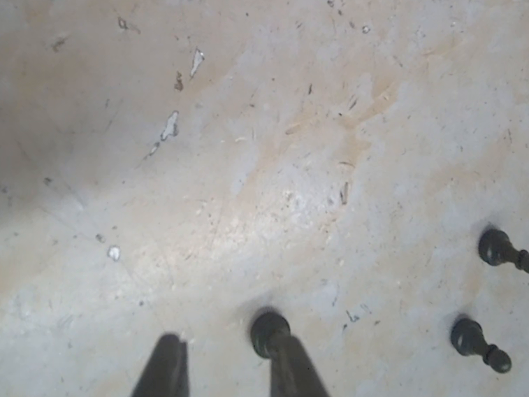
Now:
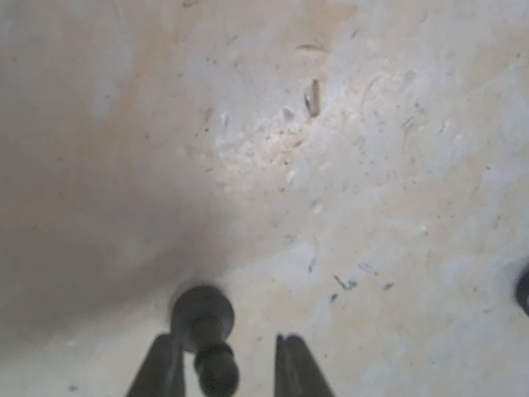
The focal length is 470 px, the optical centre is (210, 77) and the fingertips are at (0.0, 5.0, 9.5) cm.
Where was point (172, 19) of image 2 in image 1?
[279, 141]
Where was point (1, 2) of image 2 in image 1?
[198, 123]
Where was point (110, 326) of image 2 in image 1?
[215, 332]
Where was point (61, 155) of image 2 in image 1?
[210, 213]
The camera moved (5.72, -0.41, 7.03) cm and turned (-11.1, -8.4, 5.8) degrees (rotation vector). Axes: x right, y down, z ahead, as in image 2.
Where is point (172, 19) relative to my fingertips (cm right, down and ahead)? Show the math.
In image 1: (279, 141)
Lens distortion: small
Without the rotation = (279, 141) rotated by (11.1, 8.4, -5.8) degrees = (353, 39)
Disparity in x = 353 - 172 = 181 px
Pixels from centre = 353 - 210 = 143 px
Depth = (focal length * move right - pixels from centre * move ahead) / disparity = (470 * 5.72 - 143 * 7.03) / 181 = (2688.4 - 1005.29) / 181 = 1683.11 / 181 = 9.3 cm
Right of the camera = (x - centre x) * depth / focal length = (172 - 210) * 9.3 / 470 = -0.8 cm
Down from the camera = (y - centre y) * depth / focal length = (19 - 77) * 9.3 / 470 = -1.1 cm
Offset = (right, down, depth) - fingertips = (-0.8, -1.1, 9.3) - (0.0, 5.0, 9.5) = (-0.8, -6.1, -0.2) cm
Is that point where the fingertips would close? no
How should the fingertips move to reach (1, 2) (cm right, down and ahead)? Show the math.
In image 1: (198, 123)
Lens distortion: small
Without the rotation = (198, 123) rotated by (11.1, 8.4, -5.8) degrees = (267, 29)
Disparity in x = 267 - 1 = 266 px
Pixels from centre = 267 - 210 = 57 px
Depth = (focal length * move right - pixels from centre * move ahead) / disparity = (470 * 5.72 - 57 * 7.03) / 266 = (2688.4 - 400.71) / 266 = 2287.69 / 266 = 8.6 cm
Right of the camera = (x - centre x) * depth / focal length = (1 - 210) * 8.6 / 470 = -3.8 cm
Down from the camera = (y - centre y) * depth / focal length = (2 - 77) * 8.6 / 470 = -1.4 cm
Offset = (right, down, depth) - fingertips = (-3.8, -1.4, 8.6) - (0.0, 5.0, 9.5) = (-3.8, -6.4, -0.9) cm
Is that point where the fingertips would close? no
